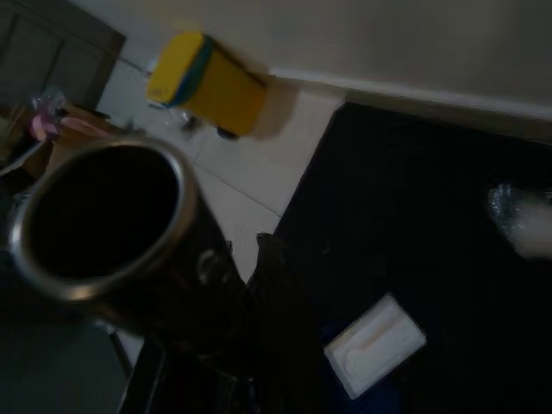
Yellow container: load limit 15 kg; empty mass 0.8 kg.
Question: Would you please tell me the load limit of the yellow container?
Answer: 15 kg

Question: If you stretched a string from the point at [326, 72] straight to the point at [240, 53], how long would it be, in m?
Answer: 0.306 meters

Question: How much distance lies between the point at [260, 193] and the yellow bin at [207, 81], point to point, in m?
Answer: 0.365 meters

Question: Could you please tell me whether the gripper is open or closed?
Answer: It's too dark to tell.

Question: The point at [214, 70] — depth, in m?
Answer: 1.028 meters

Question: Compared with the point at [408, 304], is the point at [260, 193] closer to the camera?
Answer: No

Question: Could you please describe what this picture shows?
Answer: A dim, tilted view shows a dark cylindrical container with a shiny metal rim in the foreground, beside a black surface with a small white rectangular item on it, and a yellow container on a pale tiled floor behind.

